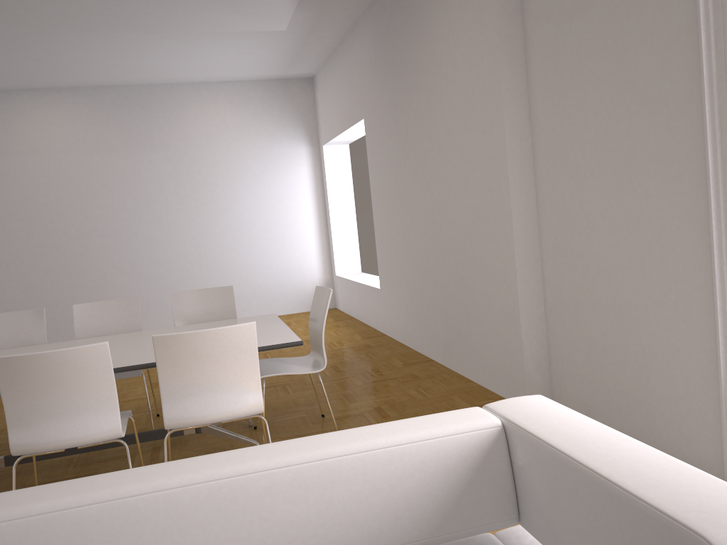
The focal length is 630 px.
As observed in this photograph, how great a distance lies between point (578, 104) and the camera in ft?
11.6

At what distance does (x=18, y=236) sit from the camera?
27.9 ft

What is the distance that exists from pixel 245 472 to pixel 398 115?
16.2 feet

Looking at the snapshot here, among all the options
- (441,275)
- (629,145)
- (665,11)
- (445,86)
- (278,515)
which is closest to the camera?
(278,515)

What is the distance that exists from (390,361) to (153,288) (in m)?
4.54

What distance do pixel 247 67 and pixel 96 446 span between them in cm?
597

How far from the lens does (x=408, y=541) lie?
56.4 inches

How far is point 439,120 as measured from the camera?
500cm

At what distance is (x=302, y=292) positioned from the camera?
9.55 m

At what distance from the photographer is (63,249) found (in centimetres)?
866

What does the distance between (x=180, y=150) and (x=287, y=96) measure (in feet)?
5.78

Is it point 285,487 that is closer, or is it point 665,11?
point 285,487

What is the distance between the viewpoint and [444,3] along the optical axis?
184 inches

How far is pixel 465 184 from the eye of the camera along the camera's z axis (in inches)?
184

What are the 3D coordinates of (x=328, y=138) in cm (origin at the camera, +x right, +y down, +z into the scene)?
(-50, -170, 889)

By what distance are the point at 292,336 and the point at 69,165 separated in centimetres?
642

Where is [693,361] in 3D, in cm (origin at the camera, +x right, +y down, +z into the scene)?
(153, 47, 292)

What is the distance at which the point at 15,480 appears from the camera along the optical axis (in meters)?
2.85

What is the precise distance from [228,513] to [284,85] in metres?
8.64

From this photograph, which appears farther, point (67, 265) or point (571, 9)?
point (67, 265)

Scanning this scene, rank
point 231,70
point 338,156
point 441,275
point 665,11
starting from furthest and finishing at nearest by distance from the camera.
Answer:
point 338,156 → point 231,70 → point 441,275 → point 665,11

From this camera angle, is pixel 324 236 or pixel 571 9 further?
pixel 324 236

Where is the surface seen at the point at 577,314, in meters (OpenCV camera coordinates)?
(1.28, 0.33, 3.78)
